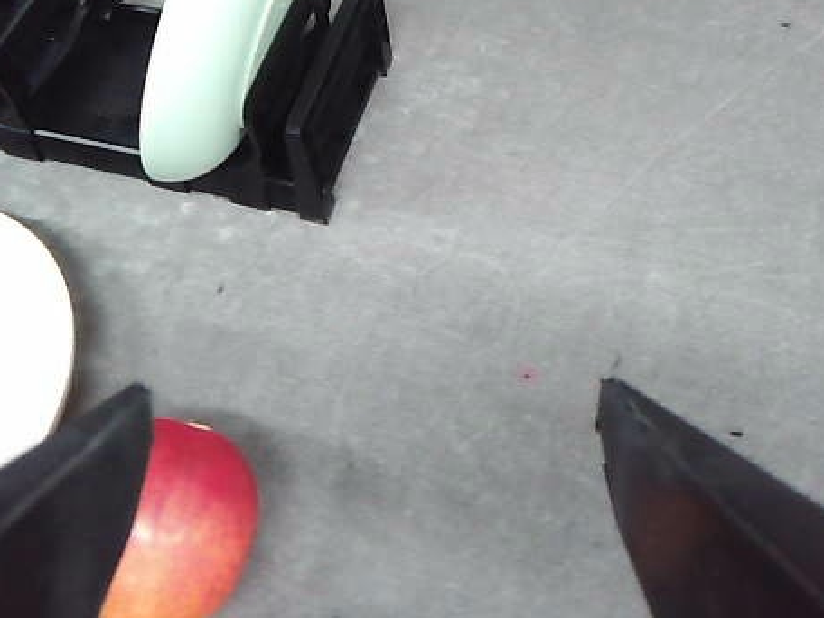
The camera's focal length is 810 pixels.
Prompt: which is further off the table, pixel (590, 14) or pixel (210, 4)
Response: pixel (210, 4)

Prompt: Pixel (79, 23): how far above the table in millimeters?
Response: 28 mm

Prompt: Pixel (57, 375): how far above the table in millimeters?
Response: 16 mm

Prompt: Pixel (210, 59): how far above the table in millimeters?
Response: 138 mm

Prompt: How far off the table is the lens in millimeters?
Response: 366 mm

